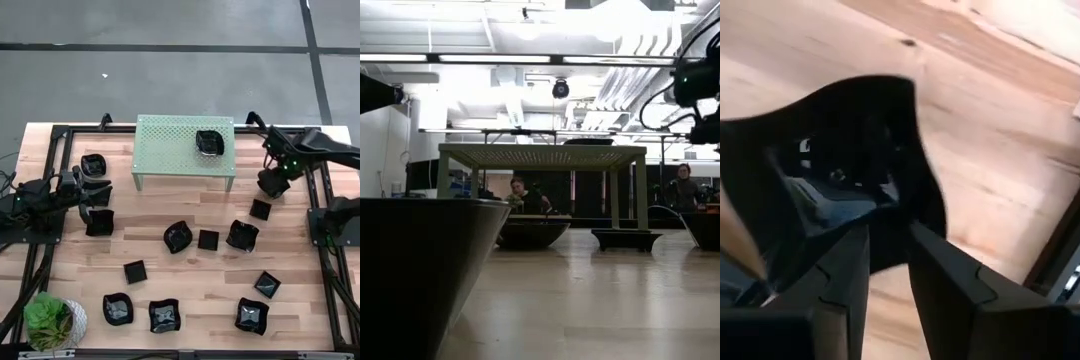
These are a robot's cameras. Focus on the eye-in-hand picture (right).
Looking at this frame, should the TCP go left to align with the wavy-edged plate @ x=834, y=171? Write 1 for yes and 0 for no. 1
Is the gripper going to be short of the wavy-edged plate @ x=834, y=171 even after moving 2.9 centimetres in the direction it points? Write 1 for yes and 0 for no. 1
